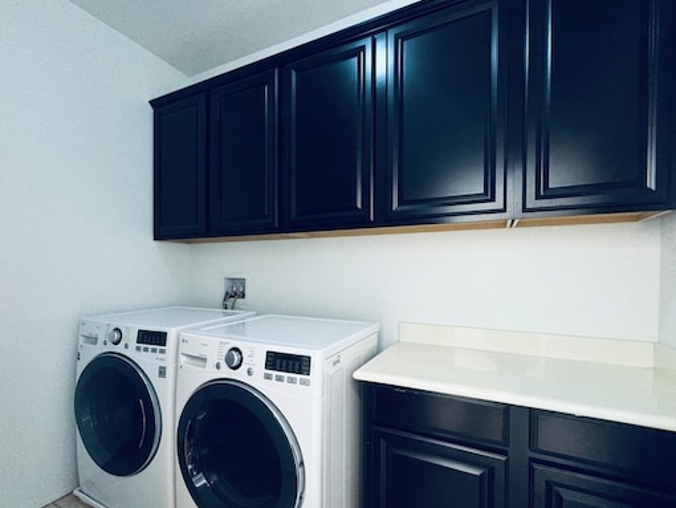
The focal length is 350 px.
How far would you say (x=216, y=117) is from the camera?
1899mm

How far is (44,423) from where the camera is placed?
1.53 m

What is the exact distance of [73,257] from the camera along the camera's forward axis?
170 cm

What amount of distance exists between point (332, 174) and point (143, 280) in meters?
1.40

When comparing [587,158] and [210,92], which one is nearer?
[587,158]

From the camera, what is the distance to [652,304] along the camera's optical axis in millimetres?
1409

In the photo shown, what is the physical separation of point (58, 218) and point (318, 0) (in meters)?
1.72

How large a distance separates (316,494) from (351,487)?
324 mm

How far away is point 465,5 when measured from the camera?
1401mm

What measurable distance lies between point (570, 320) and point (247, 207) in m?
1.55

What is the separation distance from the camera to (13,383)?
1.43 meters

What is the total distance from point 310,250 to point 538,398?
4.29ft

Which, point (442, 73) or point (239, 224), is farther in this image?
point (239, 224)

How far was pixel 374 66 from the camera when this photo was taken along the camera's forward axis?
154 cm

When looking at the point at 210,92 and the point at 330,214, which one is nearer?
the point at 330,214

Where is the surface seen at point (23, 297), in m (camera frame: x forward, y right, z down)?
(1.48, -1.48, 0.21)

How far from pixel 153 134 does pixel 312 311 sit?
4.97ft

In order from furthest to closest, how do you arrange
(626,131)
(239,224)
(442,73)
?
(239,224) > (442,73) > (626,131)

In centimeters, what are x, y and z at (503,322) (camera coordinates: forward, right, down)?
(159, 72, 31)

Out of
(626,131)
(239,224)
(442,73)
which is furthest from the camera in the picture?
(239,224)

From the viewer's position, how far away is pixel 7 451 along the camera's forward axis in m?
1.39

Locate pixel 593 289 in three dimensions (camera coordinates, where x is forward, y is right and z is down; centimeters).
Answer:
(148, 100, 15)

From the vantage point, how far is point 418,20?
1.48 m
